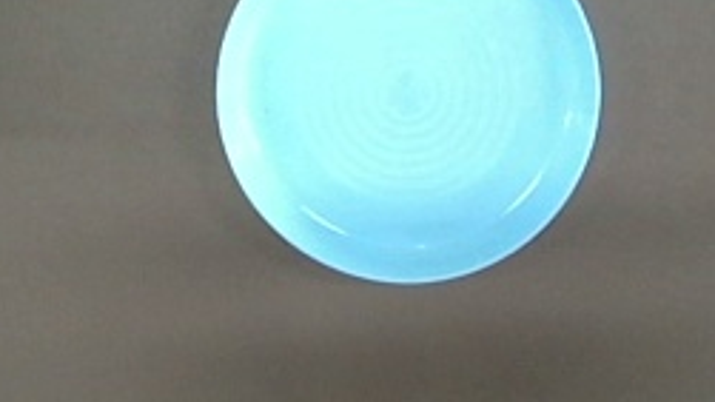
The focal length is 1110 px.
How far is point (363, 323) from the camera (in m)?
0.562
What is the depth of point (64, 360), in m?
0.570
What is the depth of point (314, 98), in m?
0.547
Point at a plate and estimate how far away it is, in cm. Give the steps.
Pixel: (408, 84)
Edges: (217, 92), (599, 92)
Span in the image = 599 - 217 = 382 px
Physical span ~ 18.4 cm
Depth = focal length * physical span / span in the image = 1110 * 18.4 / 382 = 53.5 cm
